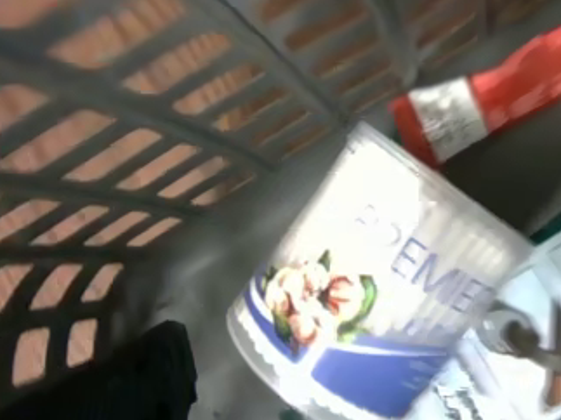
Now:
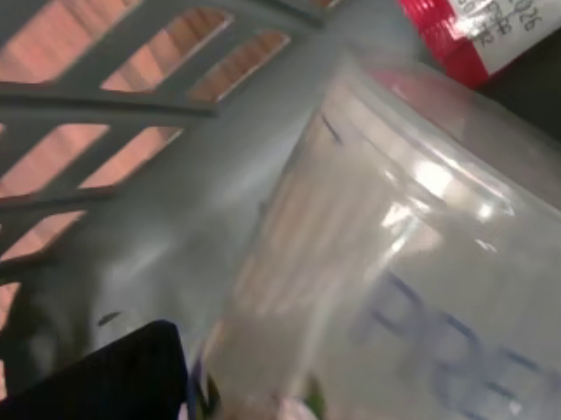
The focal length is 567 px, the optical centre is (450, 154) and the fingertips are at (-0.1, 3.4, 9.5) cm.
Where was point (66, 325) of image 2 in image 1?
[135, 307]
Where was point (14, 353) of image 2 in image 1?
[104, 318]
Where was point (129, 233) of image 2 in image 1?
[198, 243]
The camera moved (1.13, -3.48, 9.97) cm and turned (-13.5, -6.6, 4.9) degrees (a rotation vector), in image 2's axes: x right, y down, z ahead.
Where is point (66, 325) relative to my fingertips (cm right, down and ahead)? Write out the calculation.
Same point in image 1: (135, 307)
Lens distortion: small
Without the rotation = (135, 307) rotated by (13.5, 6.6, -4.9) degrees = (233, 187)
Parallax in x = 233 - 66 = 167 px
Pixels from centre = 233 - 450 = -217 px
Depth = (focal length · move right - pixels from centre · move ahead) / parallax = (567 · 1.13 - (-217) · 9.97) / 167 = (640.71 - (-2163.49)) / 167 = 2804.2 / 167 = 16.8 cm
Right of the camera ≈ -11.6 cm
Down from the camera ≈ 5.2 cm
From the fingertips = (right, down, depth) - fingertips = (-11.6, 5.2, 16.8) - (-0.1, 3.4, 9.5) = (-11.5, 1.8, 7.3) cm
Between the fingers? no
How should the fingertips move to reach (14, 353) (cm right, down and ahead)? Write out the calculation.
Same point in image 1: (104, 318)
Lens distortion: small
Without the rotation = (104, 318) rotated by (13.5, 6.6, -4.9) degrees = (208, 198)
Parallax in x = 208 - 14 = 194 px
Pixels from centre = 208 - 450 = -242 px
Depth = (focal length · move right - pixels from centre · move ahead) / parallax = (567 · 1.13 - (-242) · 9.97) / 194 = (640.71 - (-2412.74)) / 194 = 3053.45 / 194 = 15.7 cm
Right of the camera ≈ -12.3 cm
Down from the camera ≈ 5.6 cm
From the fingertips = (right, down, depth) - fingertips = (-12.3, 5.6, 15.7) - (-0.1, 3.4, 9.5) = (-12.2, 2.2, 6.2) cm
Between the fingers? no
